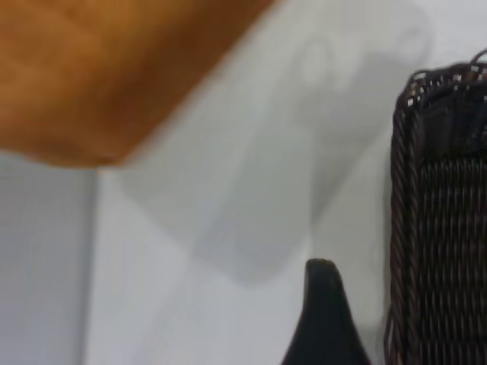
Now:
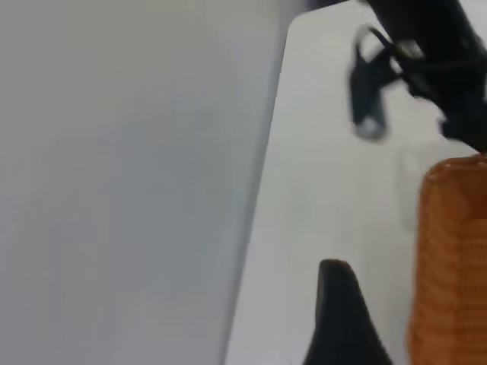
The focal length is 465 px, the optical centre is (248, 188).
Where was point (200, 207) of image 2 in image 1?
out of view
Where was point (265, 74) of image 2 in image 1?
out of view
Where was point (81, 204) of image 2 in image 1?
out of view
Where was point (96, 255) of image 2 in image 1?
out of view
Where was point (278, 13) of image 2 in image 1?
out of view
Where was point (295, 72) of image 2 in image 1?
out of view
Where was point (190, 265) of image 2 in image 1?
out of view
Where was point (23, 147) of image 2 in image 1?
out of view
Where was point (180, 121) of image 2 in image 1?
out of view
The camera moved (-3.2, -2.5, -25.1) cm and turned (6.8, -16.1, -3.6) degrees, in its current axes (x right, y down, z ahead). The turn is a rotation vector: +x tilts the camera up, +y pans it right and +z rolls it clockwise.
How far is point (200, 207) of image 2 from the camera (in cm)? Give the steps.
Match in image 1: out of view, so can't triangulate
Depth ≈ 69.6 cm
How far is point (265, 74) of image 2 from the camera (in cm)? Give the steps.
Match in image 1: out of view, so can't triangulate
Depth ≈ 83.7 cm
